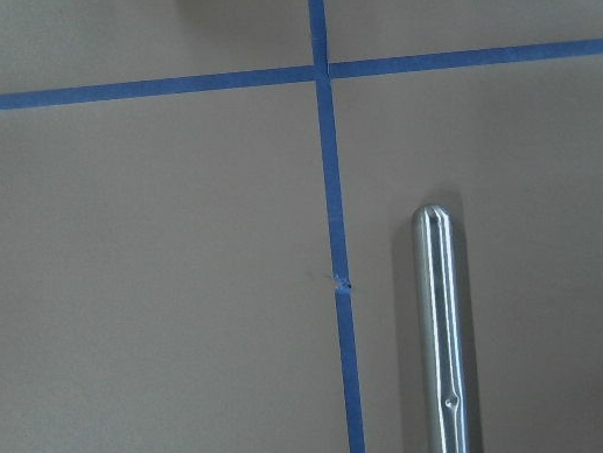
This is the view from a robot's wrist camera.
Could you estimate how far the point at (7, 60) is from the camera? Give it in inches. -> 13.9 in
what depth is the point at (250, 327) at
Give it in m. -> 0.351 m
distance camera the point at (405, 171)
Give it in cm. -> 34.5 cm
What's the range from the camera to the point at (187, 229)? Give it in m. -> 0.351 m
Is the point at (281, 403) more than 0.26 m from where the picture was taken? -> Yes
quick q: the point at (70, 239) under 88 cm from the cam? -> Yes
